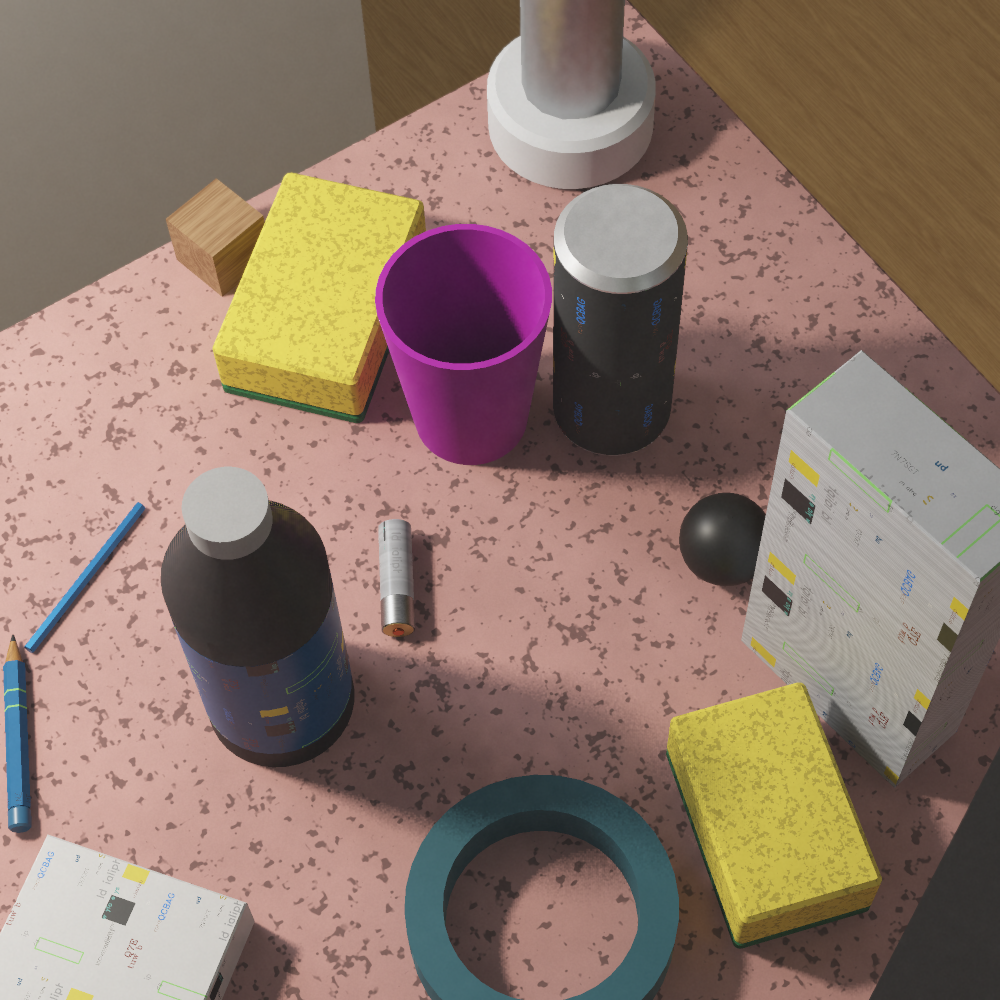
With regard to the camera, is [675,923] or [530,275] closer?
[675,923]

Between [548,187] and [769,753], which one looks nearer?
[769,753]

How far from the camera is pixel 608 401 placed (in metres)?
0.85

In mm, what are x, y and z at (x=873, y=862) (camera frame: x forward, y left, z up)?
(769, -142, -138)

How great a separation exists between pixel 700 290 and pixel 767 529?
20.9cm

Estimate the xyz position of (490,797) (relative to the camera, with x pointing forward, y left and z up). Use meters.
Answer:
(0.796, 0.004, -0.118)

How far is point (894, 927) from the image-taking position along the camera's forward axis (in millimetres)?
792

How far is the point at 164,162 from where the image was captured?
142.5 cm

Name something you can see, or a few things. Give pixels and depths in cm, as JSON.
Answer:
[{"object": "sponge", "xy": [771, 815], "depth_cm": 77.8}]

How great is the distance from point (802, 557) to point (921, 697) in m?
0.07

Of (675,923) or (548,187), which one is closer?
(675,923)

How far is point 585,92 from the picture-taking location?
0.93 metres

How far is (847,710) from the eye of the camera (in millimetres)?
808

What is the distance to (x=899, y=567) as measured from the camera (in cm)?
69.6

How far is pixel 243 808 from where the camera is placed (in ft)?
2.70

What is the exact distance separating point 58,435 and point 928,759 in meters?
0.41

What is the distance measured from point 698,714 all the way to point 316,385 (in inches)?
8.97

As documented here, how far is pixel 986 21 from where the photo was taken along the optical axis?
209.9 cm
